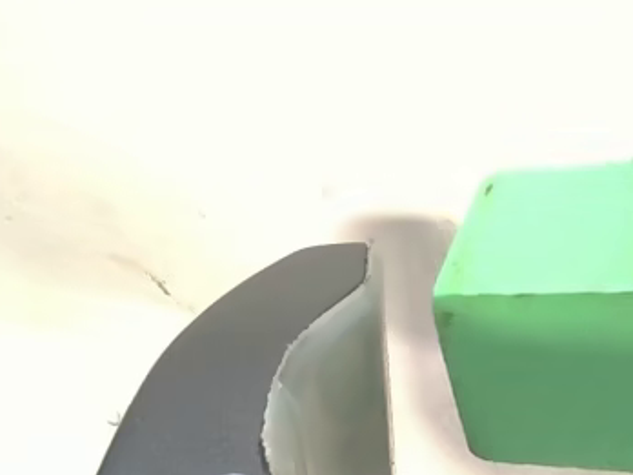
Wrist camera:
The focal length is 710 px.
In terms of distance to the camera, which is greater: point (453, 232) or point (486, 252)?
[A] point (453, 232)
[B] point (486, 252)
A
Report the depth value at point (424, 161).
[A] 14.5 centimetres
[B] 22.9 centimetres
A
How far does point (248, 268) lie from the point of view of this shot?
[A] 8.9 centimetres
[B] 18.1 centimetres
B
how far away is point (424, 161) from point (448, 324)
[A] 4.8 centimetres
[B] 8.5 centimetres
A
Estimate the distance that separates point (453, 232) and point (486, 252).
[A] 4.0 centimetres
[B] 6.8 centimetres
A
Does the camera see point (344, 59) from a shorter distance than point (448, 324)?
[A] Yes
[B] No
B
